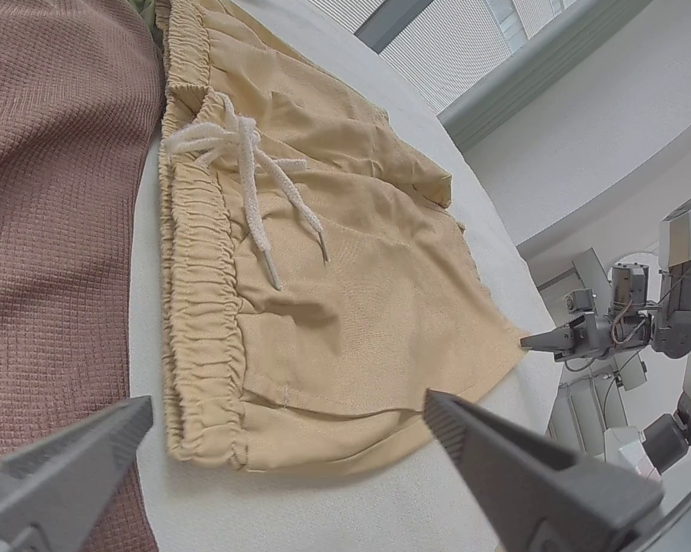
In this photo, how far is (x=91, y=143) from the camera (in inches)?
3.86

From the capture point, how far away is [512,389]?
41.9 centimetres

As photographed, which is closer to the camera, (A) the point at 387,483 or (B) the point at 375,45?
(A) the point at 387,483

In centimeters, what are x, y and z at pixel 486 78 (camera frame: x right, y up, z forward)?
(90.0, 114.4, 159.1)

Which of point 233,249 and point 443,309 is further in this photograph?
point 443,309

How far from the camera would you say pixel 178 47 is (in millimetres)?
140

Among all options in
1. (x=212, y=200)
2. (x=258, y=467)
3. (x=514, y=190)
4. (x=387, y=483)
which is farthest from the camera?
(x=514, y=190)

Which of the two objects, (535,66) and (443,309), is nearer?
(443,309)

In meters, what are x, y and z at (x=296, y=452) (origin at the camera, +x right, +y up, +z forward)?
(-0.018, -0.075, 0.121)

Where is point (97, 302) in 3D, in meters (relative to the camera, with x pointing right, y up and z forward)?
(-0.092, -0.012, 0.093)

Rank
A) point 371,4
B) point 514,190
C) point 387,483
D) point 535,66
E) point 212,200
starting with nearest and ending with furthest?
1. point 212,200
2. point 387,483
3. point 371,4
4. point 535,66
5. point 514,190

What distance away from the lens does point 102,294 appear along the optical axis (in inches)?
3.75

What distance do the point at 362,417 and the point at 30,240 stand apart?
173mm

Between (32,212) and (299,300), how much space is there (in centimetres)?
12.8

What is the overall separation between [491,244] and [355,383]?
0.645 meters

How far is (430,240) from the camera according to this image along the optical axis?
36.7 centimetres

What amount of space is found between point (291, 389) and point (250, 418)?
27 mm

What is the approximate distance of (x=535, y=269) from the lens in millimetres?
2393

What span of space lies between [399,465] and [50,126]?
252mm

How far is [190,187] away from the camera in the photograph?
0.439 ft

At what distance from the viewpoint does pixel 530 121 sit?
1801 millimetres

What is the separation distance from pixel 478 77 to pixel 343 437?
6.889 ft

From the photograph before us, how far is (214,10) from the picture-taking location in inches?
6.93
